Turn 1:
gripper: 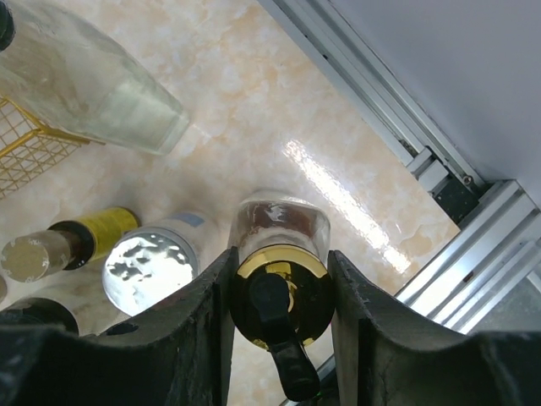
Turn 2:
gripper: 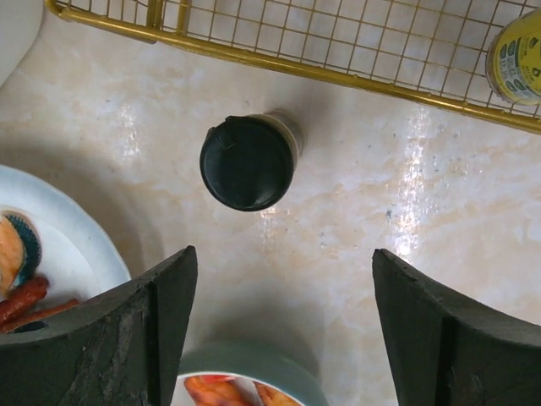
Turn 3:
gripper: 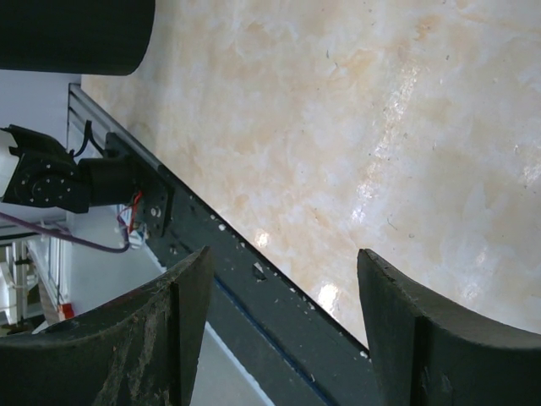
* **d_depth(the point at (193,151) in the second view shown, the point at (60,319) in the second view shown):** 18.6 cm.
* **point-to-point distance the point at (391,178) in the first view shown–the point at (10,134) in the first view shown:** 38.5 cm.
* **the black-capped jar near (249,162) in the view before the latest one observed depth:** 15.5 cm.
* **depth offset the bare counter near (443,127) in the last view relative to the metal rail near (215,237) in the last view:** -18.6 cm.
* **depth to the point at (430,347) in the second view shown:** 8.6 cm.
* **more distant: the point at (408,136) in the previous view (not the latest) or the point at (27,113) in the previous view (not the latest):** The point at (27,113) in the previous view (not the latest).
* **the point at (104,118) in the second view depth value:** 27.1 cm.
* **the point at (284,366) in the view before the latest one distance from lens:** 25.0 cm.
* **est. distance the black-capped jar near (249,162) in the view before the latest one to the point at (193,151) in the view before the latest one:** 12.3 cm.
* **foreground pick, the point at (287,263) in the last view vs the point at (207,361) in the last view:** The point at (287,263) in the last view.
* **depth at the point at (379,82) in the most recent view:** 23.0 cm.
